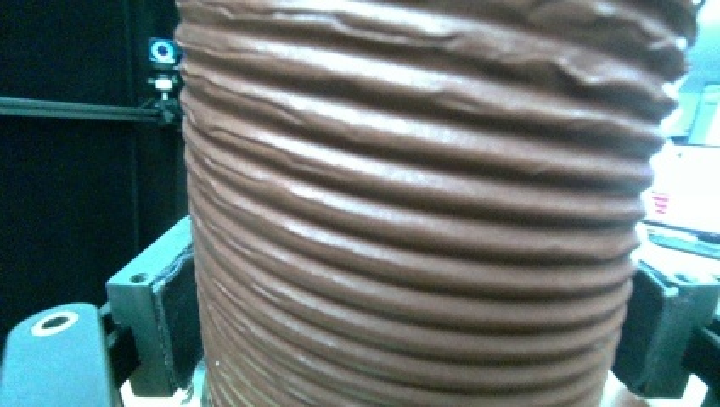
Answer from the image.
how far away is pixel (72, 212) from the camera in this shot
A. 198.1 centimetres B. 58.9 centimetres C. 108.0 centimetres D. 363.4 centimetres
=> C. 108.0 centimetres
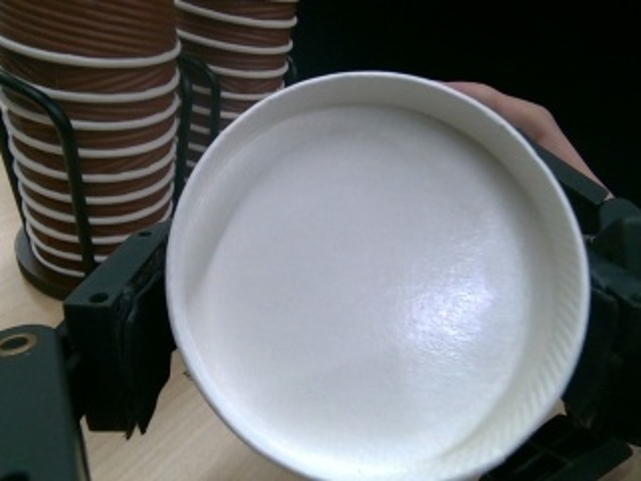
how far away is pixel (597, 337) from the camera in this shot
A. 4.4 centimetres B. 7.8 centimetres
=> B. 7.8 centimetres
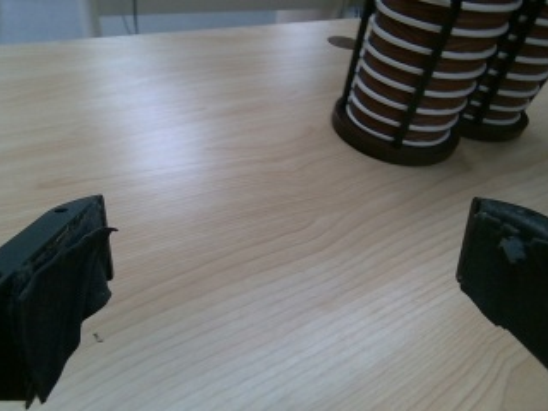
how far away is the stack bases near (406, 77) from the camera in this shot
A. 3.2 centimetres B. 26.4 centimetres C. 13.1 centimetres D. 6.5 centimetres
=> B. 26.4 centimetres
